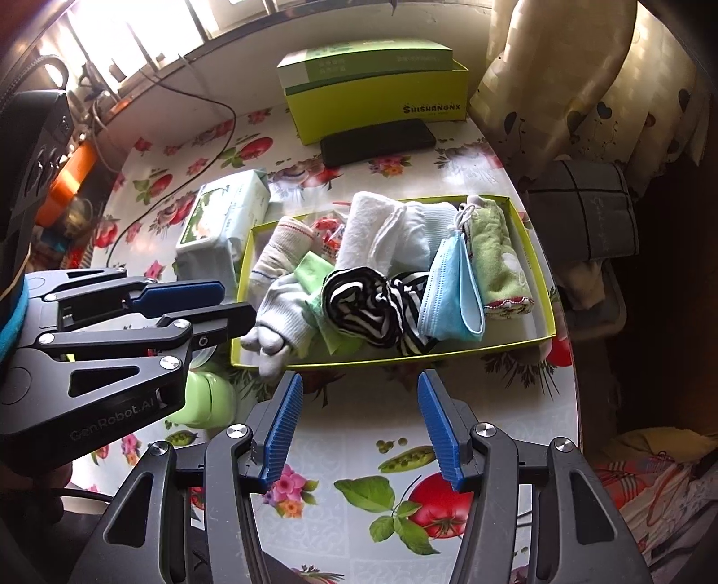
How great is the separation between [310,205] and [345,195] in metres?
0.046

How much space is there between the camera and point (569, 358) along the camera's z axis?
0.661 ft

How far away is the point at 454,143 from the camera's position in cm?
33.8

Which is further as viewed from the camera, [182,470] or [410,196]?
[410,196]

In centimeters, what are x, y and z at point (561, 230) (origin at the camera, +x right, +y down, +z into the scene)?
(42.3, -15.6, 44.7)

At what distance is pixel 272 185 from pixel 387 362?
0.989 ft

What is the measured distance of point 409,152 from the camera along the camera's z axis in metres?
0.340

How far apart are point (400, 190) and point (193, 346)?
0.288m

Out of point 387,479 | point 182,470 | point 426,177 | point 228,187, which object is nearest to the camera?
point 182,470

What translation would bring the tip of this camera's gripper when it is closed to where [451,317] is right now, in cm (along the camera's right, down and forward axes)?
(6.7, -2.7, 6.7)

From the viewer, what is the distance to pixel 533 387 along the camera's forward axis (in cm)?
20.5

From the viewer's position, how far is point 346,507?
0.194 m

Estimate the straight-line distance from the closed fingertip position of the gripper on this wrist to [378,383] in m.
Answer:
0.110

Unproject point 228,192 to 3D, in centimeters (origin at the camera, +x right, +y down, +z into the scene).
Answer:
(-14.9, -12.8, 27.2)

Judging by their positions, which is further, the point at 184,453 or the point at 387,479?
the point at 387,479

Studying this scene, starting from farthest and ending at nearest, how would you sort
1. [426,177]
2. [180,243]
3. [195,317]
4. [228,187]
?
[426,177] > [228,187] > [180,243] > [195,317]

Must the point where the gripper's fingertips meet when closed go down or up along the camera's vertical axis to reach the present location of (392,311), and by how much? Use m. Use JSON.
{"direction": "up", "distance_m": 0.032}

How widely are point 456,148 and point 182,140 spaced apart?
0.620 metres

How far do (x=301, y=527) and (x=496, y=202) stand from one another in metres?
0.376

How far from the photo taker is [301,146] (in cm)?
38.8

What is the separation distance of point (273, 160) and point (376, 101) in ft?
0.612

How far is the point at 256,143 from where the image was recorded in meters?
0.421

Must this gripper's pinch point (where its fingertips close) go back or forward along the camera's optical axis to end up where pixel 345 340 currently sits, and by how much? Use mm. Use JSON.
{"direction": "forward", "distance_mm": 95}

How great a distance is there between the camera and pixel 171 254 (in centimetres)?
34.7

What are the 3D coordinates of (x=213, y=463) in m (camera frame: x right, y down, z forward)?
(-0.042, 0.045, 0.062)

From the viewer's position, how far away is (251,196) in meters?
0.286

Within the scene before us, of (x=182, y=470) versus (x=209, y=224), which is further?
(x=209, y=224)
